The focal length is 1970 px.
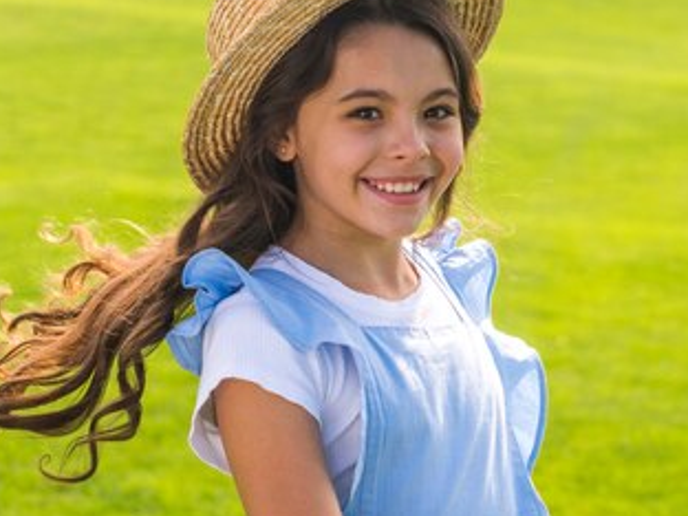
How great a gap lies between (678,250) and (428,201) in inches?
246

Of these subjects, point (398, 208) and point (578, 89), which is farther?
point (578, 89)

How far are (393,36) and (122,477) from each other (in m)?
3.13

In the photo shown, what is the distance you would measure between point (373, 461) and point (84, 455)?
342 cm

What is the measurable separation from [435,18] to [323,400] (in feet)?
1.55

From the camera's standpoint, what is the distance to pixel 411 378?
86.3 inches

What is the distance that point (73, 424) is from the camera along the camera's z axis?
8.35 feet

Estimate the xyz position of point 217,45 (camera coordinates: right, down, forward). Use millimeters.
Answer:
(-152, -255, 2366)

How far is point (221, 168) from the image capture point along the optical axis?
2.43 metres

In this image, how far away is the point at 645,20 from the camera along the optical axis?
18740 millimetres

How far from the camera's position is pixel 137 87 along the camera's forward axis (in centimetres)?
1284

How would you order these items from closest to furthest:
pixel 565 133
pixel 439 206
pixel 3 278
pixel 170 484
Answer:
pixel 439 206 < pixel 170 484 < pixel 3 278 < pixel 565 133

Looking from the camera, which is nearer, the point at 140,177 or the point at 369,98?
the point at 369,98

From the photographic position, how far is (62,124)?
11196 mm

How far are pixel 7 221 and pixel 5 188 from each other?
79cm

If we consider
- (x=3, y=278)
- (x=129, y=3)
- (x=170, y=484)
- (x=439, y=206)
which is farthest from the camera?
(x=129, y=3)

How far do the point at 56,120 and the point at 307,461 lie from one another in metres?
9.53

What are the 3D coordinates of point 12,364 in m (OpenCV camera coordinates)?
(-0.43, 0.14, 2.55)

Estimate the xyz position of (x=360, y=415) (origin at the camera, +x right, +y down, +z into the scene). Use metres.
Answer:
(0.02, 0.17, 2.14)

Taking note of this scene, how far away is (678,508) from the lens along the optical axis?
5.08 meters

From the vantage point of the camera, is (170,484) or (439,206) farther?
(170,484)

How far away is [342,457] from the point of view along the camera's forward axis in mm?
2151

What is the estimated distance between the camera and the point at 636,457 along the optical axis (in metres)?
5.48
